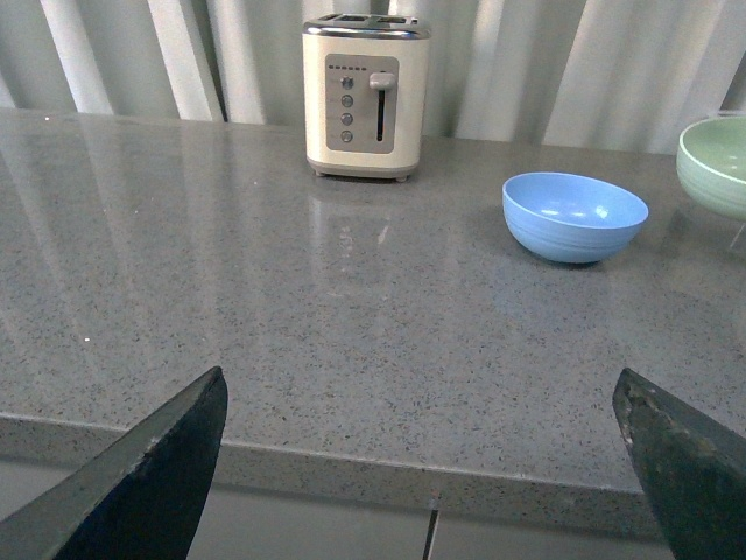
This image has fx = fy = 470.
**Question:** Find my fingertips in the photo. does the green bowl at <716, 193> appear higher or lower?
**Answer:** higher

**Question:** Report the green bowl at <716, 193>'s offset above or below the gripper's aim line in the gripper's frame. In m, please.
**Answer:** 0.063m down

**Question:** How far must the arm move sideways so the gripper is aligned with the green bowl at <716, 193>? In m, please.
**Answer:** 0.297m right

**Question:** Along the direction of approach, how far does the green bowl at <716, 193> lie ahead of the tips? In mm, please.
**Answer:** 319mm

